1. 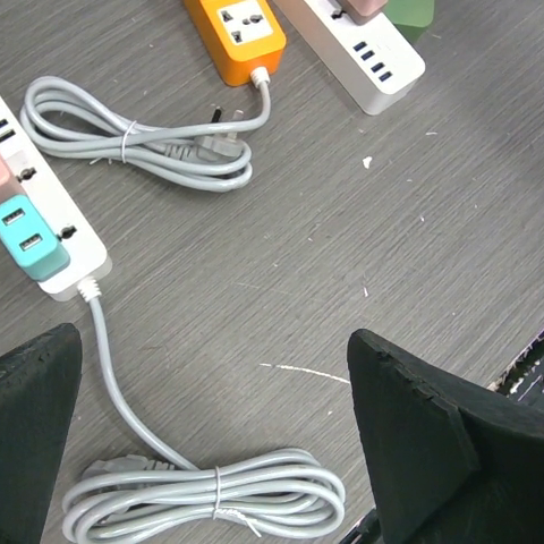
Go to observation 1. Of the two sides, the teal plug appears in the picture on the left.
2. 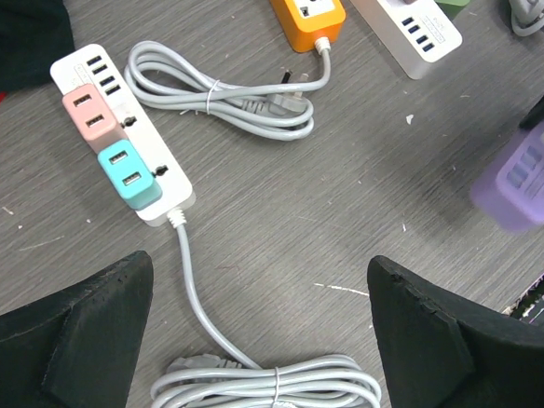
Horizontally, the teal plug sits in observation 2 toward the left.
